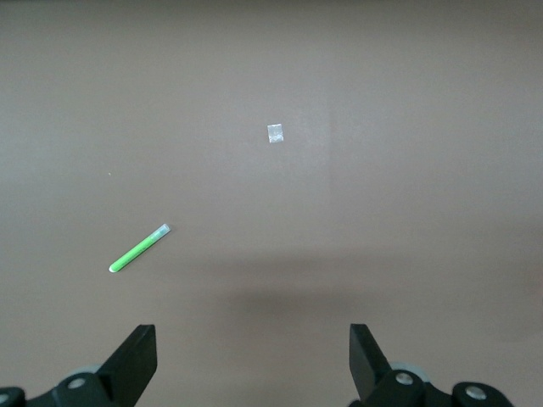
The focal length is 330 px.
Camera distance of the green pen at pixel [140, 248], in meters? Leave out the unit.
0.568
Camera distance of point [124, 230], in meters? Leave out the unit.
0.573
Camera distance of point [139, 158], in meters? Leave out the unit.
0.560
Camera distance of point [293, 180], in meters? Leave out the unit.
0.549
Camera distance of point [172, 248], in meters? Leave out the unit.
0.571
